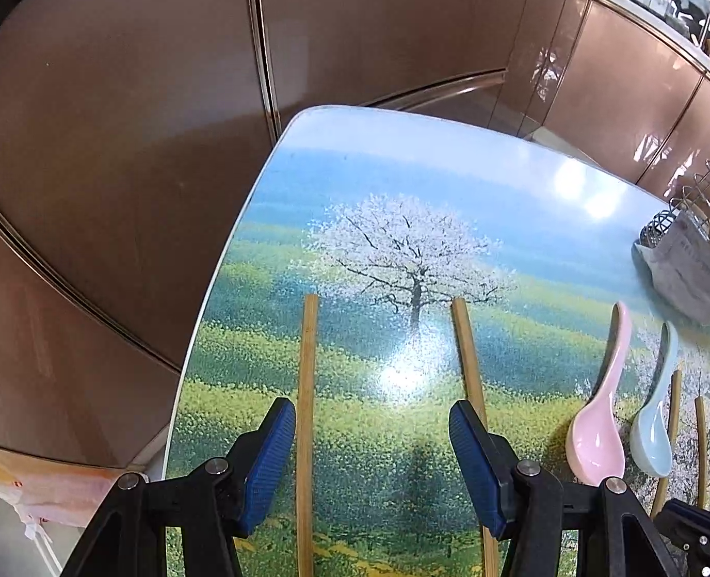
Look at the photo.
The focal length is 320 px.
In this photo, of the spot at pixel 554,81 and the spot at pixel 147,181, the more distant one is the spot at pixel 554,81.
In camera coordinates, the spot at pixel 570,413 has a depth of 5.8 in.
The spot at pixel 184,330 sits 15.2 in from the camera.
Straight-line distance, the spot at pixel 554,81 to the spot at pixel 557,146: 12.9 in.
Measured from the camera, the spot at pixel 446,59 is 15.4 in away.
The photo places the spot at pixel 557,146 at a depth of 40.6 in.
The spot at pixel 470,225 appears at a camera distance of 8.5 in.
